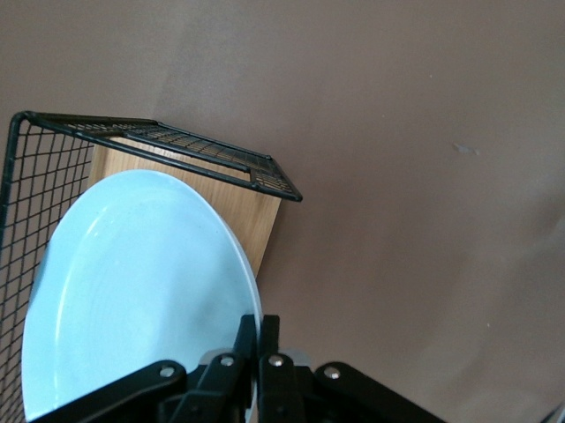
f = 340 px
proximity winner the surface at 162,226 vs the surface at 267,372 ... The surface at 267,372.
the surface at 388,18 distance from viewpoint ... 16.2 inches.
the surface at 366,133 depth value ... 17.6 inches.
point-to-point distance the surface at 388,18–the surface at 318,170 ... 8.0 inches.
